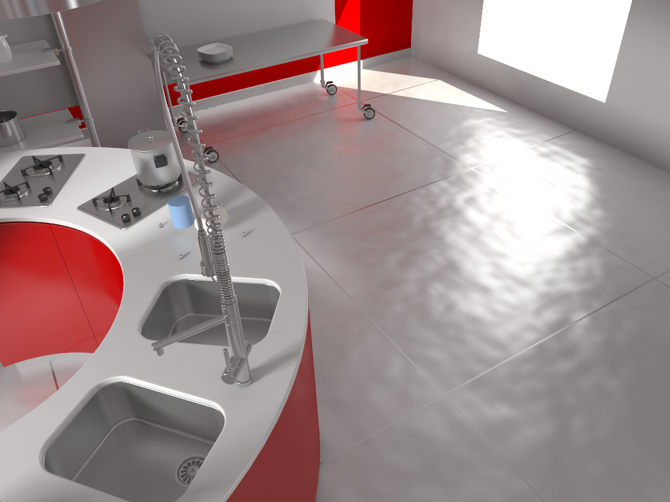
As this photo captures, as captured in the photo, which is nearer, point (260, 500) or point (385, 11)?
point (260, 500)

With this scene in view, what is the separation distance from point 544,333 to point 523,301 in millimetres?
240

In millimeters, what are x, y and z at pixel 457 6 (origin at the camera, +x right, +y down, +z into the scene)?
(1130, -2264, 5375)

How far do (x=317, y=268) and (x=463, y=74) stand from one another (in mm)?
3157

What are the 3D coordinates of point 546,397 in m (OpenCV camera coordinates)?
(0.95, 0.66, 2.61)

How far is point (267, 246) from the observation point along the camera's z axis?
2.11 metres

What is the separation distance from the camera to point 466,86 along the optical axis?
18.0 ft

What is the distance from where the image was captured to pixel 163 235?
7.17 ft

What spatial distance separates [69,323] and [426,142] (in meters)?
3.01

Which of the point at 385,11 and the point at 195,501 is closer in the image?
the point at 195,501

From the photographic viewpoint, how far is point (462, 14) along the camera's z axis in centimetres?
535

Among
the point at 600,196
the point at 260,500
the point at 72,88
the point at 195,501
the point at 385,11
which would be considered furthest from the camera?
the point at 385,11

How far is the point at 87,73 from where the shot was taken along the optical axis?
14.1 ft

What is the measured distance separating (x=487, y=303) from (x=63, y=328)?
2.12 metres

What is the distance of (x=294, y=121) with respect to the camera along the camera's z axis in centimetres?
500

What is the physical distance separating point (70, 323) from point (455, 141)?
124 inches

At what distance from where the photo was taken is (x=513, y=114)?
4968 millimetres

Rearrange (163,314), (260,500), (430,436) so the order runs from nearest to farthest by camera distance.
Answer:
(260,500)
(163,314)
(430,436)

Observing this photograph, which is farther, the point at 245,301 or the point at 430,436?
the point at 430,436

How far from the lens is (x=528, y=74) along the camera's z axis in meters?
4.92

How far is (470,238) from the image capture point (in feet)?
11.7

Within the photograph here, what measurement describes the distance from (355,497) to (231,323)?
3.84 feet

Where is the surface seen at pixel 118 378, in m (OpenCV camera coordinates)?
(-0.61, 0.36, 1.64)
